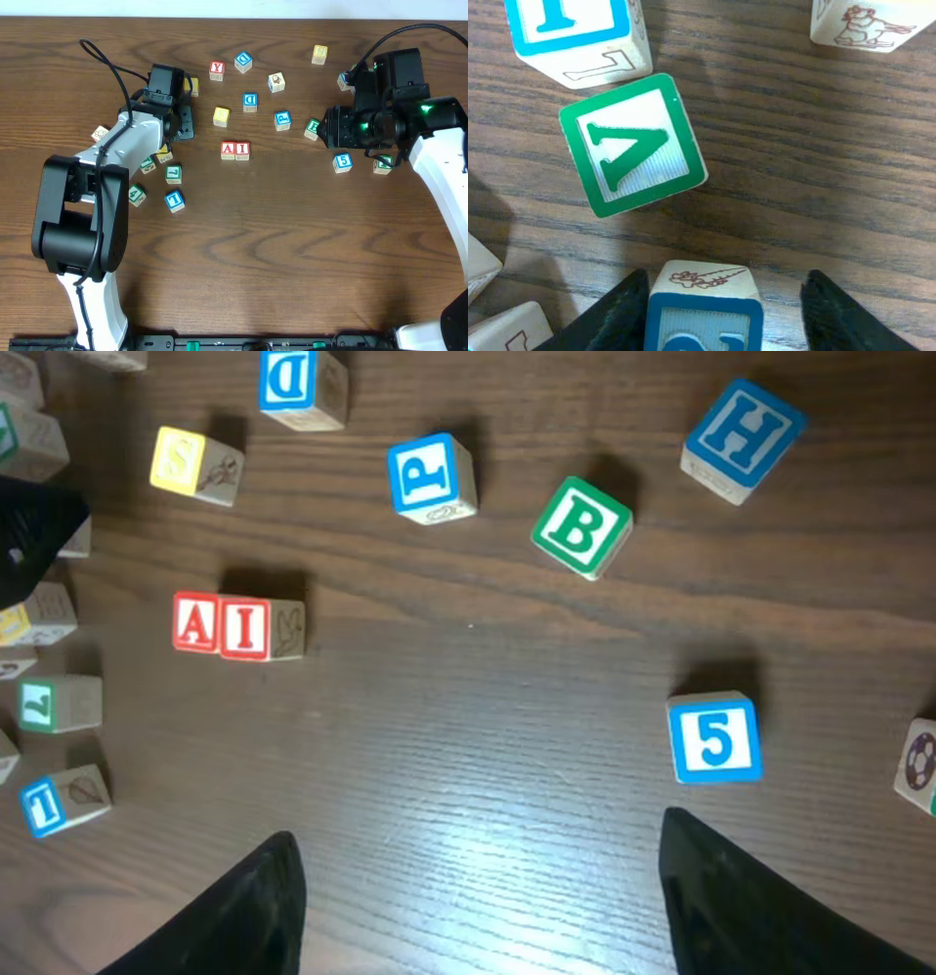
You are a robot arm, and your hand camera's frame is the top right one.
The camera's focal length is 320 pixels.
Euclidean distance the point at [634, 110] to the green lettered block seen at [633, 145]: 0.9 cm
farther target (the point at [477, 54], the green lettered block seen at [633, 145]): The point at [477, 54]
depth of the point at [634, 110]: 8.1 cm
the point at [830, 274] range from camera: 10.9 cm
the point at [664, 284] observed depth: 8.5 cm
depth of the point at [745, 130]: 11.0 cm
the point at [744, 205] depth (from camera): 11.0 cm
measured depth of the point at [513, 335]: 9.5 cm
